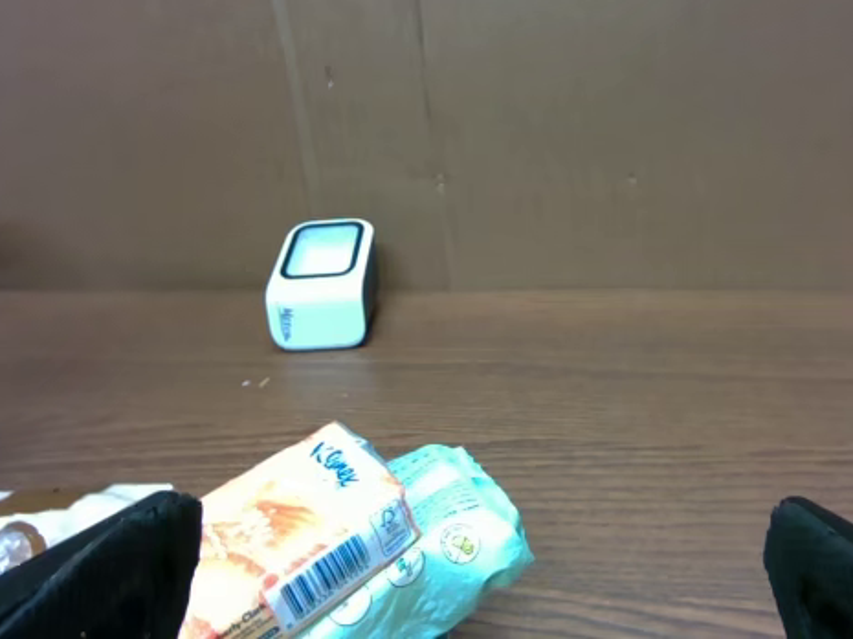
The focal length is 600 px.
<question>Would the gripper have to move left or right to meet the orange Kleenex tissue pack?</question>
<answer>left</answer>
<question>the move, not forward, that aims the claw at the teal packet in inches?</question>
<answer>left by 0.2, then down by 3.1</answer>
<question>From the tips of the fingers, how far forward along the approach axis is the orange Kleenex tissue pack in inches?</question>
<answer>2.5</answer>
